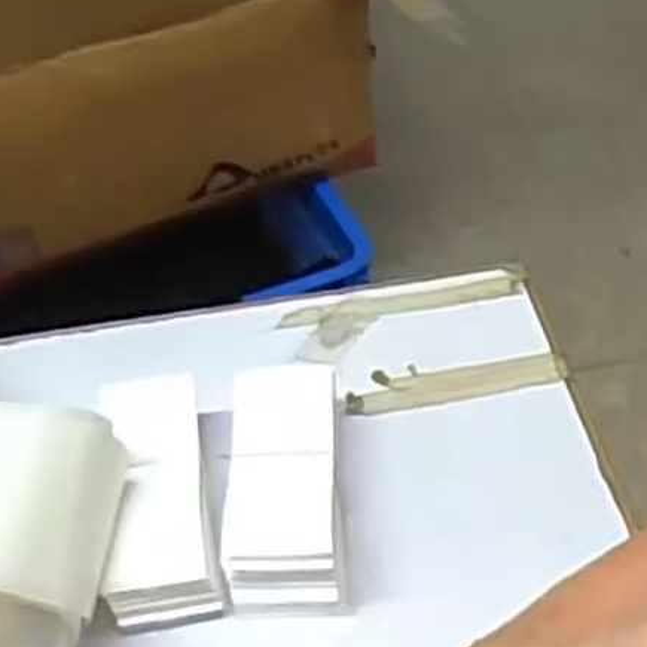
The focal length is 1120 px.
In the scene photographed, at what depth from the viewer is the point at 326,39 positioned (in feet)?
3.553

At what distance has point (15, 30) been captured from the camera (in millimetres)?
983

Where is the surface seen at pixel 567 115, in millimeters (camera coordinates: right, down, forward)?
(367, -315, 1702)

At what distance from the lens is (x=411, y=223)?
1.570 meters

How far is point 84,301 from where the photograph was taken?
1127 mm

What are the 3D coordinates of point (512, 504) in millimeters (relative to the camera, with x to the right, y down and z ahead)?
(59, 57, 356)

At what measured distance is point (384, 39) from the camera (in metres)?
1.622

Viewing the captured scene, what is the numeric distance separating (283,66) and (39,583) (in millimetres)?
857

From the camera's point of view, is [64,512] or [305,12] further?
[305,12]

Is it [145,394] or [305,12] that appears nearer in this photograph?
[145,394]

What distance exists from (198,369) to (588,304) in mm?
1183

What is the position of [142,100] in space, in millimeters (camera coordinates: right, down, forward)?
(-168, -206, 1025)

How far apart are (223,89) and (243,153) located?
0.273ft

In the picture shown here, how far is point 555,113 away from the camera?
170.1cm

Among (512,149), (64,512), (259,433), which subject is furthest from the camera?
(512,149)

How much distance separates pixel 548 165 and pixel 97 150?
803 millimetres

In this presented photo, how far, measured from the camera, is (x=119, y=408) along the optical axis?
0.354 metres

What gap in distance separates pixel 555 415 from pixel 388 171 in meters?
1.214

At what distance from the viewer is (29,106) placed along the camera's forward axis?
97.9 centimetres

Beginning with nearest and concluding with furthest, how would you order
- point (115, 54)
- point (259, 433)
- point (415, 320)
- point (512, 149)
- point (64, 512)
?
point (64, 512) → point (259, 433) → point (415, 320) → point (115, 54) → point (512, 149)

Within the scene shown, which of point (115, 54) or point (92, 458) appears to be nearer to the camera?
point (92, 458)

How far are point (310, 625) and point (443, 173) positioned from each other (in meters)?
1.316

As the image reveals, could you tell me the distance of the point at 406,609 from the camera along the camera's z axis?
0.332m
